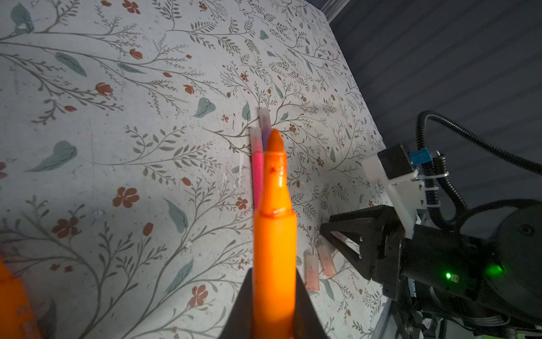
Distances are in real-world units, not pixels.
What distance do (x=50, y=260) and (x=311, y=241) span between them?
0.244 m

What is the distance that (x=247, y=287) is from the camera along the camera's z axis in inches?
2.78

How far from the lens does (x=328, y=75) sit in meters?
0.490

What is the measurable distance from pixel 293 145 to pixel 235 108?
10.8cm

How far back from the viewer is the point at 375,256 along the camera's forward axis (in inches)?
8.41

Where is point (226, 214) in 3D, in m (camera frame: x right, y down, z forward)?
(-0.047, 0.044, 0.199)

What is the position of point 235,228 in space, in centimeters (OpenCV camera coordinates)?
(-3.8, 5.8, 20.0)

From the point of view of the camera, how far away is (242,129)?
0.251m

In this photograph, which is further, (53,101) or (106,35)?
(106,35)

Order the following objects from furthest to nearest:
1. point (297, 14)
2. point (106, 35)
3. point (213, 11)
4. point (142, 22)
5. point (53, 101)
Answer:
point (297, 14) > point (213, 11) > point (142, 22) > point (106, 35) > point (53, 101)

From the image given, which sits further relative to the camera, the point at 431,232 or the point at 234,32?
the point at 234,32

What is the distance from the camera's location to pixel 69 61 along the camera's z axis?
15.8 cm

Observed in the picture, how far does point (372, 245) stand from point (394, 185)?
0.224 feet

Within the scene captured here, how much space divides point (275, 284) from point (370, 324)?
319 mm

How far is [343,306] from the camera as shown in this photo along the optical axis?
0.848ft

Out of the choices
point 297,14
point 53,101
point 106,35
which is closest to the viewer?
point 53,101

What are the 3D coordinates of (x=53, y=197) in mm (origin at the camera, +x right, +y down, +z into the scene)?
(-146, 18, 127)

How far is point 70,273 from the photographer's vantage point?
0.121m

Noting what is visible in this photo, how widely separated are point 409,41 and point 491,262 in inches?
24.74

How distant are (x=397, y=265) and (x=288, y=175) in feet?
0.526

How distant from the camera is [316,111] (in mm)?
388

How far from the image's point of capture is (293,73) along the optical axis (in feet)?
1.254

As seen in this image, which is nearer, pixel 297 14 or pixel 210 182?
pixel 210 182
